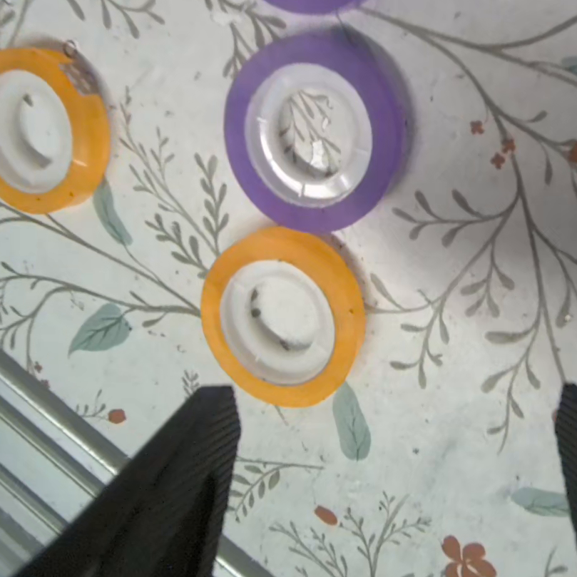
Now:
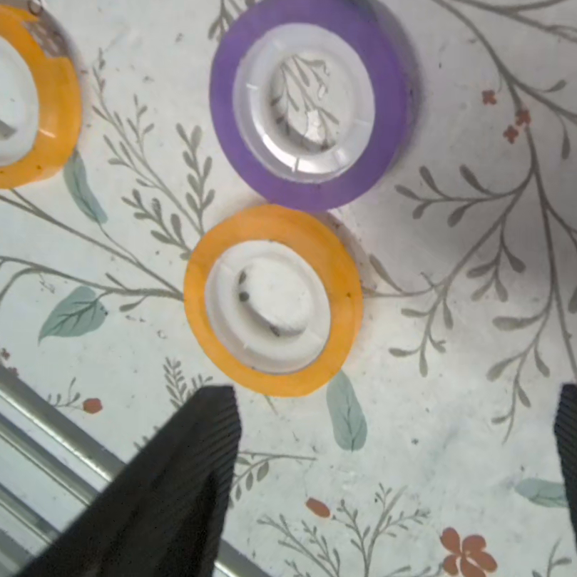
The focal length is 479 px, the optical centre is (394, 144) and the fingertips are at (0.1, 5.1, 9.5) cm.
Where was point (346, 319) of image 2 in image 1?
[349, 334]
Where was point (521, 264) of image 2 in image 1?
[510, 281]
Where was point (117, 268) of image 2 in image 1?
[140, 286]
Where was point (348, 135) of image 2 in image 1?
[349, 163]
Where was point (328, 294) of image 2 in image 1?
[332, 310]
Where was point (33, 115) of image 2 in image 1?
[67, 146]
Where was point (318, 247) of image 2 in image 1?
[323, 267]
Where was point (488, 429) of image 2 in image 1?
[484, 439]
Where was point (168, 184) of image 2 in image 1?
[187, 208]
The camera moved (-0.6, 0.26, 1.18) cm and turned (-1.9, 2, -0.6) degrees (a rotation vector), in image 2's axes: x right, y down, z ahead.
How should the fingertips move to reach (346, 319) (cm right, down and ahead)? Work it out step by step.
Match in image 1: (349, 334)
Lens distortion: small
Without the rotation = (349, 334) rotated by (1.9, -2, 0.6) degrees = (331, 316)
Parallax in x = 331 - 346 = -15 px
Pixels from centre = 331 - 394 = -63 px
Depth = (focal length × move right - pixels from centre × move ahead) / parallax = (479 × (-0.6) - (-63) × 1.18) / (-15) = (-287.4 - (-74.34)) / (-15) = -213.06 / (-15) = 14.2 cm
Right of the camera ≈ -1.4 cm
Down from the camera ≈ 4.8 cm
From the fingertips = (right, down, depth) - fingertips = (-1.4, 4.8, 14.2) - (0.1, 5.1, 9.5) = (-1.5, -0.3, 4.7) cm
Between the fingers? no
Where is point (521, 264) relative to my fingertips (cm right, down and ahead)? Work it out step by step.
Match in image 1: (510, 281)
Lens distortion: small
Without the rotation = (510, 281) rotated by (1.9, -2, 0.6) degrees = (490, 264)
Parallax in x = 490 - 521 = -31 px
Pixels from centre = 490 - 394 = 96 px
Depth = (focal length × move right - pixels from centre × move ahead) / parallax = (479 × (-0.6) - 96 × 1.18) / (-31) = (-287.4 - 113.28) / (-31) = -400.68 / (-31) = 12.9 cm
Right of the camera ≈ 3.4 cm
Down from the camera ≈ 3.0 cm
From the fingertips = (right, down, depth) - fingertips = (3.4, 3.0, 12.9) - (0.1, 5.1, 9.5) = (3.3, -2.1, 3.4) cm
Between the fingers? no
